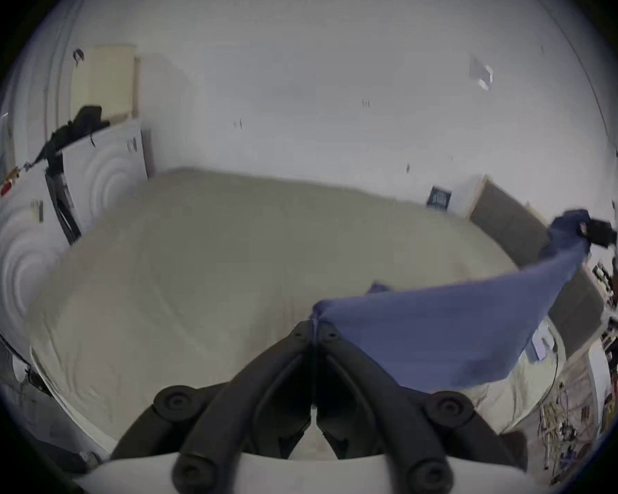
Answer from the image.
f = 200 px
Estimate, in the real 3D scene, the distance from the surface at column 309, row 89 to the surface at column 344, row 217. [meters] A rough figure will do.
About 0.66 m, straight-line.
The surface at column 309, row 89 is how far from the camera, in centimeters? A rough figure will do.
About 76 cm from the camera.
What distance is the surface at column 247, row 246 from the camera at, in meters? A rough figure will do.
Its depth is about 0.53 m.
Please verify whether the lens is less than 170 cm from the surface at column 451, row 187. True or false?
true
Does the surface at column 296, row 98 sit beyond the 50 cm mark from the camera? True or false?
true
